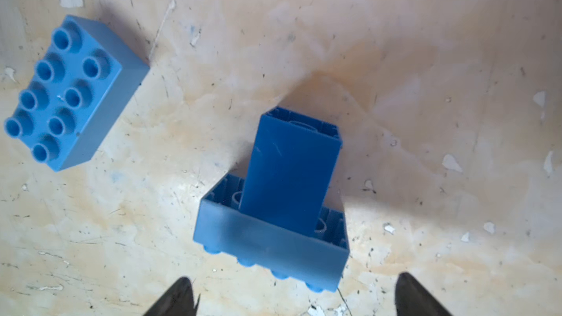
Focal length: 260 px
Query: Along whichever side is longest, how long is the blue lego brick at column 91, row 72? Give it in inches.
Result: 2.6 inches
